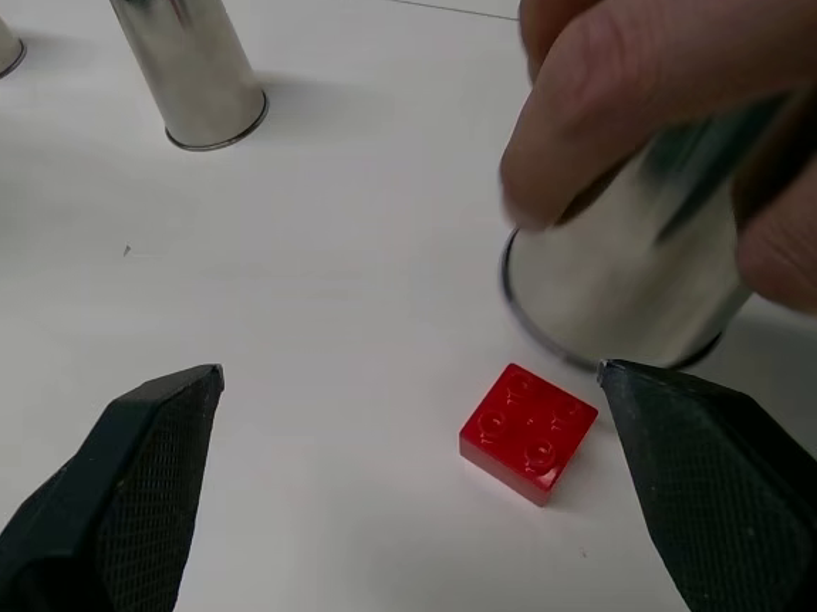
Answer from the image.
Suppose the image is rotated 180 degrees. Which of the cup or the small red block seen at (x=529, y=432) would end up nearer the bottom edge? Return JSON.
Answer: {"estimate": "the cup"}
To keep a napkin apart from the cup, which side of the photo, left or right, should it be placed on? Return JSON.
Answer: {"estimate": "left"}
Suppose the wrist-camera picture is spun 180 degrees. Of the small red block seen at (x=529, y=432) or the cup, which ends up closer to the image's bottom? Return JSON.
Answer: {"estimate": "the cup"}
